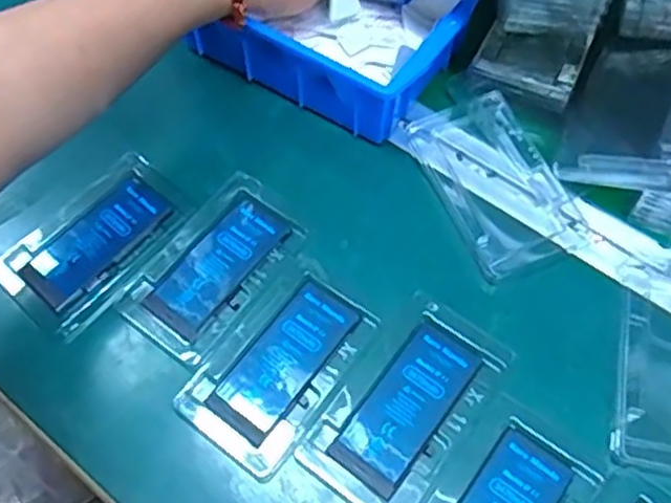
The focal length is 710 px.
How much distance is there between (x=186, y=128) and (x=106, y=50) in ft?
0.394

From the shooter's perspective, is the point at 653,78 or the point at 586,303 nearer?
the point at 586,303

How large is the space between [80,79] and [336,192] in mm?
182

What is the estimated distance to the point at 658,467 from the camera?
15.75 inches

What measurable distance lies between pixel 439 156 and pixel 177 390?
24.2cm

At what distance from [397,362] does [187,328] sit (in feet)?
0.438

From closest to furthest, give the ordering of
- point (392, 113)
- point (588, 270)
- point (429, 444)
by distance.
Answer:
point (429, 444) → point (588, 270) → point (392, 113)

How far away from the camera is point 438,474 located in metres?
0.399

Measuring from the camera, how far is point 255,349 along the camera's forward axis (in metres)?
0.435

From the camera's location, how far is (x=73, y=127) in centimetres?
42.2

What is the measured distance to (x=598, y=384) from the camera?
0.422 m

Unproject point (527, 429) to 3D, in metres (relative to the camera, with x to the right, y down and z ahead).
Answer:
(0.110, 0.102, 0.410)

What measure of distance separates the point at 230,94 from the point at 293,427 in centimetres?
25.9

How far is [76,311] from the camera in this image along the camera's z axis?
1.484 feet

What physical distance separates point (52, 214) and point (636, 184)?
391mm

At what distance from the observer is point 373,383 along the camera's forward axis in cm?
42.2

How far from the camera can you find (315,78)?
1.612 feet

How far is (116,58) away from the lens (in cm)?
42.2

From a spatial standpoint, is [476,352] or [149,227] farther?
[149,227]

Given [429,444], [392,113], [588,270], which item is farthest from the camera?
[392,113]

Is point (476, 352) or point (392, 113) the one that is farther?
point (392, 113)

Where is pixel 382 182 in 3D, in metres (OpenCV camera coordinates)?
(0.033, -0.048, 0.499)

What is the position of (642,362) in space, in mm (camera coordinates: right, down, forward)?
(184, 67, 432)
